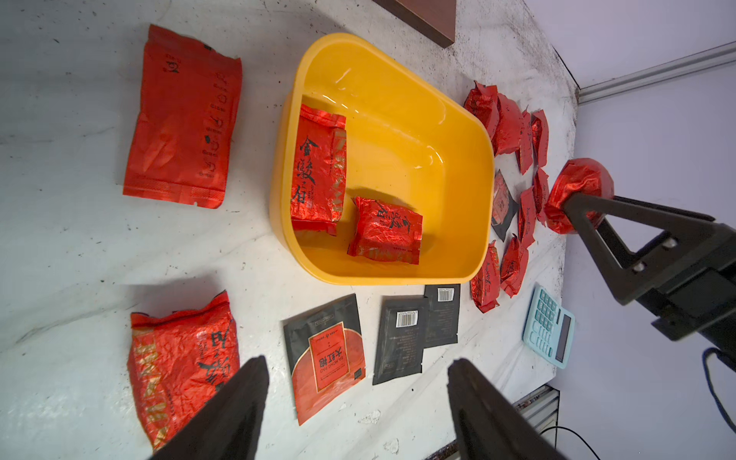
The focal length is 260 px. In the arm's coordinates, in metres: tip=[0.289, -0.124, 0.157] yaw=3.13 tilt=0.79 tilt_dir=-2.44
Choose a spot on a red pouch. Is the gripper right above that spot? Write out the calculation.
Red pouch: at (190, 90)
Where the gripper would land: (255, 297)
Error right in the picture ≈ -0.047 m
Error up in the picture ≈ 0.133 m
Picture right, in the arm's axes = (cos(yaw), sin(yaw)) = (cos(3.13), sin(3.13)) = (-1.000, 0.012)
Picture up, in the arm's axes = (-sin(yaw), cos(yaw)) = (-0.012, -1.000)
Move = error right · picture right + error up · picture up = -0.047 · (-1.000, 0.012) + 0.133 · (-0.012, -1.000) = (0.045, -0.134) m
Target = tip + move = (0.289, -0.124) + (0.045, -0.134) = (0.334, -0.258) m
Length of the move = √(0.045² + (-0.134)²) = 0.141 m
Lined up (within 0.02 m)? 0.141 ≥ 0.02, so no
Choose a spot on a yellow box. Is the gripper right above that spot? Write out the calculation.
Yellow box: at (420, 150)
Where the gripper would land: (255, 297)
Error right in the picture ≈ 0.188 m
Error up in the picture ≈ 0.140 m
Picture right, in the arm's axes = (cos(yaw), sin(yaw)) = (cos(3.13), sin(3.13)) = (-1.000, 0.012)
Picture up, in the arm's axes = (-sin(yaw), cos(yaw)) = (-0.012, -1.000)
Move = error right · picture right + error up · picture up = 0.188 · (-1.000, 0.012) + 0.140 · (-0.012, -1.000) = (-0.190, -0.138) m
Target = tip + move = (0.289, -0.124) + (-0.190, -0.138) = (0.099, -0.262) m
Length of the move = √((-0.190)² + (-0.138)²) = 0.235 m
Lined up (within 0.02 m)? 0.235 ≥ 0.02, so no
